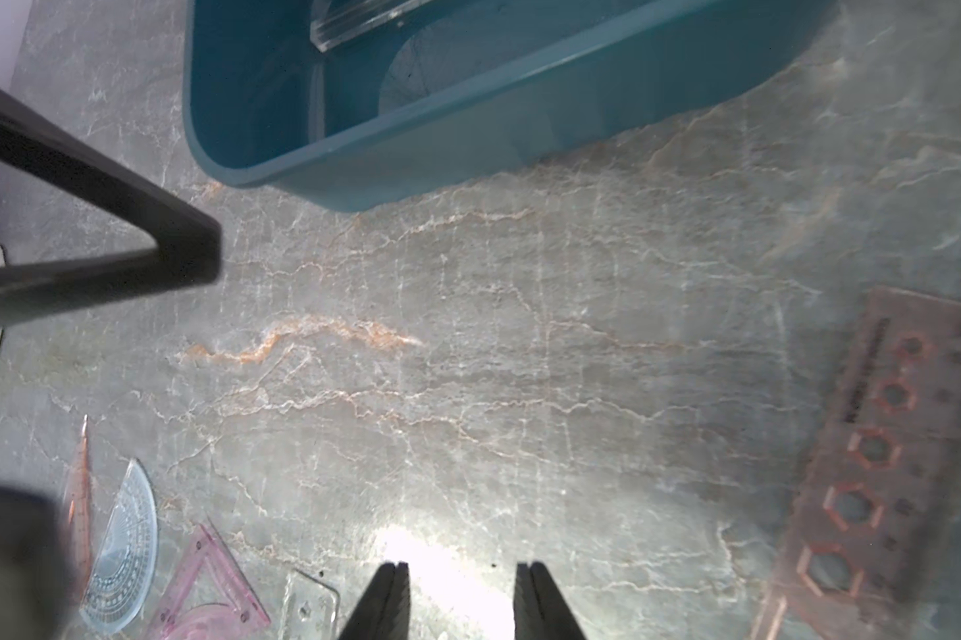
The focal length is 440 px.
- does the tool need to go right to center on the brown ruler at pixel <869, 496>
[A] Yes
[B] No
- A
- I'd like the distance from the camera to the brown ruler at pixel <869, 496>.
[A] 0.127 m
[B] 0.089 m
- A
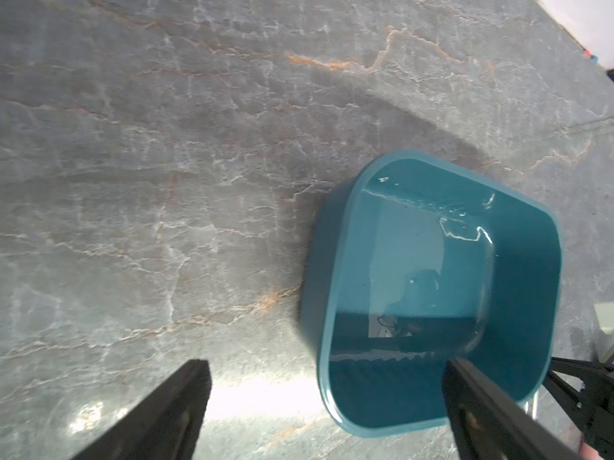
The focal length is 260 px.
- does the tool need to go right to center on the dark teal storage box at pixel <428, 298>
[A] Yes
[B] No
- A
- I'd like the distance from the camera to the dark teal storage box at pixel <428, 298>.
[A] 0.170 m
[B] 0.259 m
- B
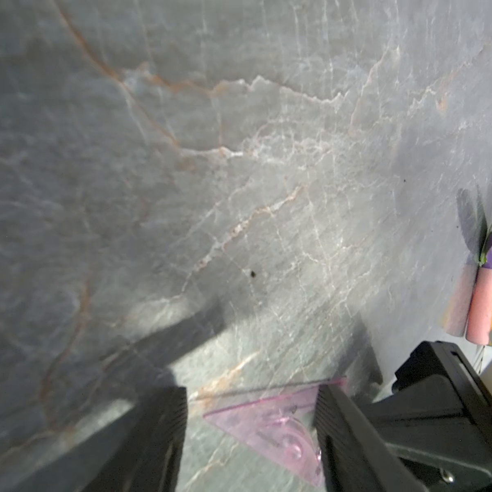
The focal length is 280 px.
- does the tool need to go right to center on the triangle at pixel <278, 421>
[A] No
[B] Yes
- B
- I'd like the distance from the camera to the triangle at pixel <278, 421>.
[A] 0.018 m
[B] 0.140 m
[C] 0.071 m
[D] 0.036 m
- B
